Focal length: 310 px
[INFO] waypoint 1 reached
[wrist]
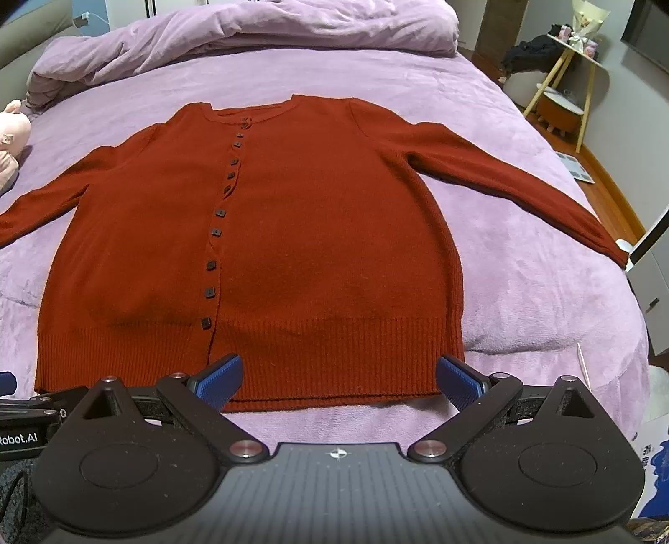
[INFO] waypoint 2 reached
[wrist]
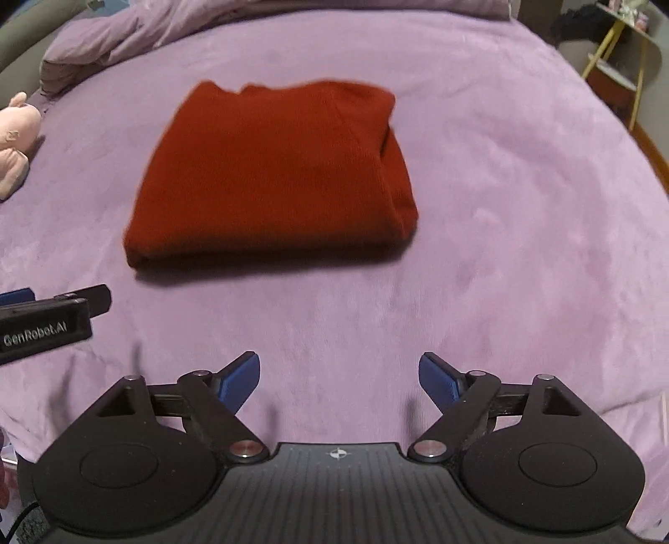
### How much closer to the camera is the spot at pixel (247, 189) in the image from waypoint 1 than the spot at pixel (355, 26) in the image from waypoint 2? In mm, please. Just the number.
143

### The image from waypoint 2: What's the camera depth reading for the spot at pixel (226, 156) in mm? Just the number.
220

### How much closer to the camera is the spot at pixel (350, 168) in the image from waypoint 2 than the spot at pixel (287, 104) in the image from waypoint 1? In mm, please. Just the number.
261

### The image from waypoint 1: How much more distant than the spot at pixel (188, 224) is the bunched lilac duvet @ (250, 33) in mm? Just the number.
368

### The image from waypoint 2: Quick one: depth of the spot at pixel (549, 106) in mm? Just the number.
326

